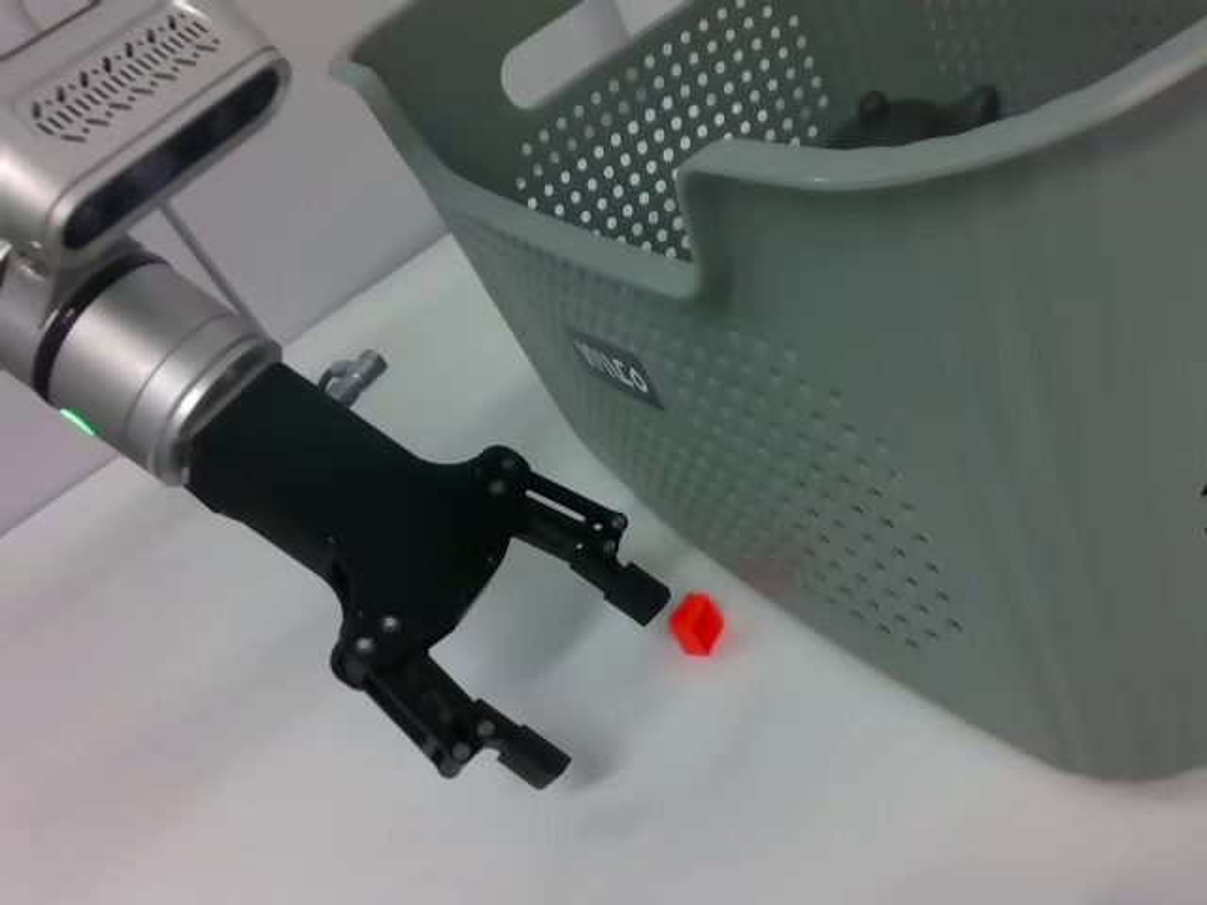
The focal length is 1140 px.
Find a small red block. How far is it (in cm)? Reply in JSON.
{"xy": [698, 621], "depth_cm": 38.6}
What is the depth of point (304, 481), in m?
0.332
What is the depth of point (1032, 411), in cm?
20.7
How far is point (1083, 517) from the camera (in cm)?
22.4
